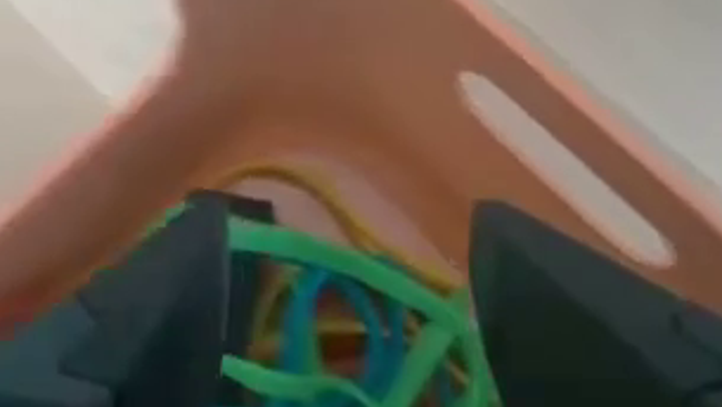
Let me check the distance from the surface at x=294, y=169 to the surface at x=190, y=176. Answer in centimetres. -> about 2.6 cm
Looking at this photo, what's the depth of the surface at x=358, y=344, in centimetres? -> about 17.5 cm
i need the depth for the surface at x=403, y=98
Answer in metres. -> about 0.165 m
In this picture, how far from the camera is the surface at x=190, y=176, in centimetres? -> about 18.9 cm
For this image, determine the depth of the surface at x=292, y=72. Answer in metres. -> about 0.173 m
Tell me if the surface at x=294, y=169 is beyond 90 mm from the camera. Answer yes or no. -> yes
